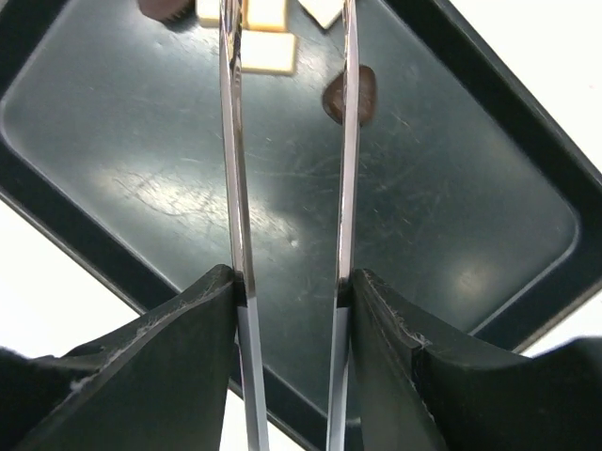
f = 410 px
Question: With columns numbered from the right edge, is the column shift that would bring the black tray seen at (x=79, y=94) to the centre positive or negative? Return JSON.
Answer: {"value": "negative"}

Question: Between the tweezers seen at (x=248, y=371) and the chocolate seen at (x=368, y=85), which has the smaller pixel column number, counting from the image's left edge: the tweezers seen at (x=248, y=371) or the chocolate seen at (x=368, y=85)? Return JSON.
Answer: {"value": "the tweezers"}

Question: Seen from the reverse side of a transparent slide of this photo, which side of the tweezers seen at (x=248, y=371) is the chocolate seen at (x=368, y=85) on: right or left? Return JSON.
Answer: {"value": "left"}

